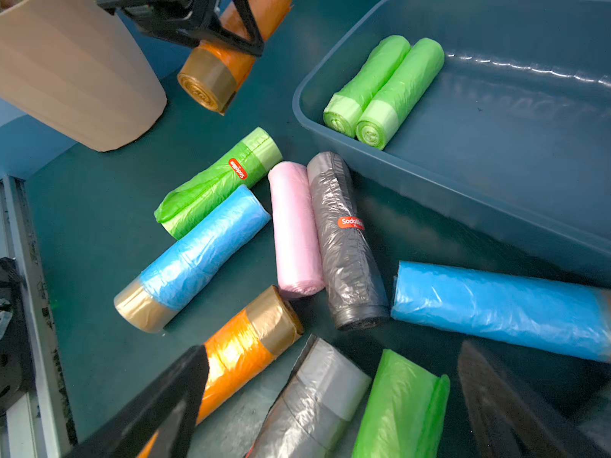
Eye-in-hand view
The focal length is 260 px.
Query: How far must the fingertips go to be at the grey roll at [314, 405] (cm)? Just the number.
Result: 9.2
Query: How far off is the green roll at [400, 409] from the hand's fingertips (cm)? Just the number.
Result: 9.4
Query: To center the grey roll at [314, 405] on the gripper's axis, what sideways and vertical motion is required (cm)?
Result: left by 1.0, down by 8.4
